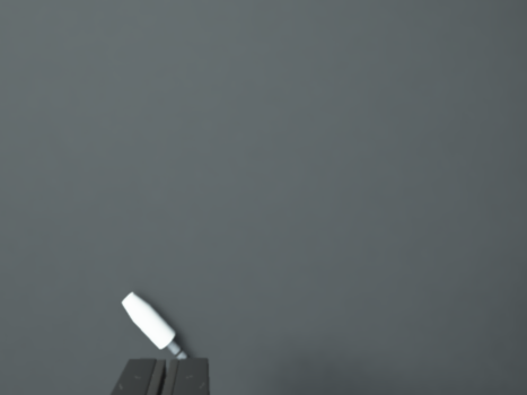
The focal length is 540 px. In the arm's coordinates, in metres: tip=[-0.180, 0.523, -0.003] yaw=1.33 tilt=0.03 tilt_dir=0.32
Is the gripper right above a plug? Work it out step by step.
Plug: pixel (152, 325)
Spot straight below the gripper: (188, 277)
Offset right in the picture ~ -0.012 m
Offset up in the picture ~ -0.014 m
Picture right, in the arm's axes = (cos(yaw), sin(yaw)) = (cos(1.33), sin(1.33)) = (0.238, 0.971)
Picture up, in the arm's axes = (-sin(yaw), cos(yaw)) = (-0.971, 0.238)
Move = offset right * picture right + offset up * picture up = -0.012 * (0.238, 0.971) + (-0.014) * (-0.971, 0.238) = (0.011, -0.015) m
Target = tip + move = (-0.180, 0.523) + (0.011, -0.015) = (-0.169, 0.508) m
Distance to move = sqrt(0.011**2 + (-0.015)**2) = 0.019 m
Lined up (within 0.02 m)? 0.019 < 0.02, so yes
